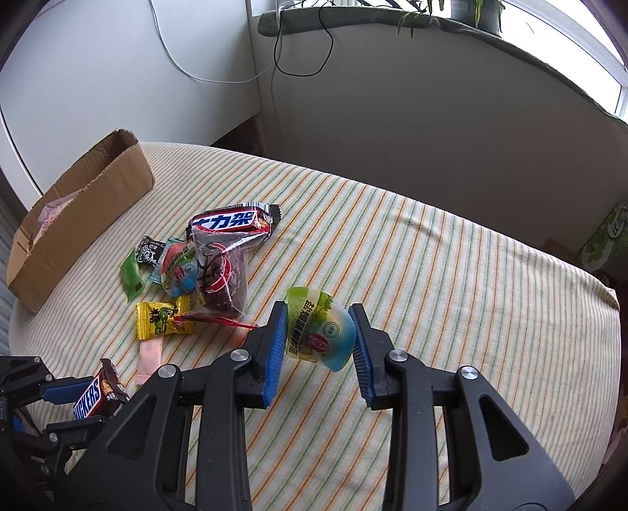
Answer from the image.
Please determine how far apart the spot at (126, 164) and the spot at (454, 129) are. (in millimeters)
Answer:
586 mm
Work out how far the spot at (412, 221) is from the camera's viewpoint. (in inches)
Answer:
7 in
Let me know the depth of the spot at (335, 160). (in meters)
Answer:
0.65 m
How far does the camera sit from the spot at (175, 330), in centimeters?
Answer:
14 cm
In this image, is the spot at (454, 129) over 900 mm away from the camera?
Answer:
no
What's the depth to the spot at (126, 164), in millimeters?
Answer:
189 mm
